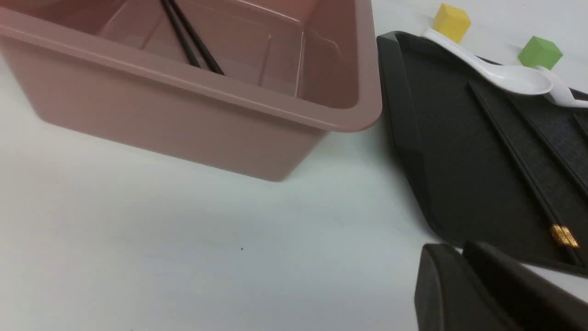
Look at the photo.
Q: Between the surface at (287, 76) and the surface at (76, 161), which is further from where the shot was taken?
A: surface at (287, 76)
Q: Calculate the distance from the surface at (507, 76) to the surface at (76, 161). I need it in cm. A rough figure will do. Leave out the unit.
A: 45
Q: Along the viewing direction, how far away is the surface at (243, 159) (cm)? A rough figure will do. Leave out the unit.
A: 27
